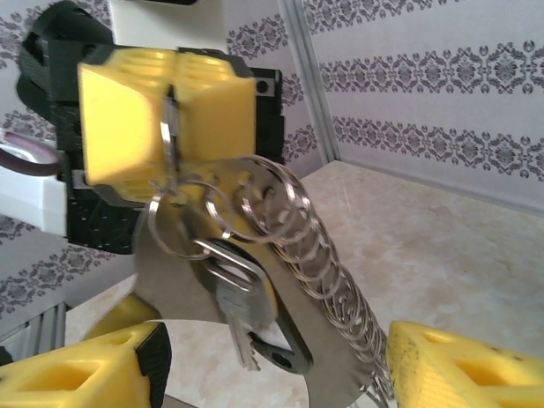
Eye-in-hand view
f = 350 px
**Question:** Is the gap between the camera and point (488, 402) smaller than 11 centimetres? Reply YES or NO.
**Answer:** YES

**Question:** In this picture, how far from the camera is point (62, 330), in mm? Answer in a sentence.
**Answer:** Point (62, 330) is at a depth of 649 millimetres.

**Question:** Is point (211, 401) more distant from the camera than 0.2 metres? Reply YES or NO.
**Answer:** YES

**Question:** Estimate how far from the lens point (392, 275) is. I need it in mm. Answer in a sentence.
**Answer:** In this image, the depth of point (392, 275) is roughly 497 millimetres.

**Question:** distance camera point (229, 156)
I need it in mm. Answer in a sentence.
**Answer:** The estimated depth of point (229, 156) from the camera is 99 millimetres.

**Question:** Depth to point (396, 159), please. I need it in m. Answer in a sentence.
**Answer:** Point (396, 159) is at a depth of 0.760 metres.

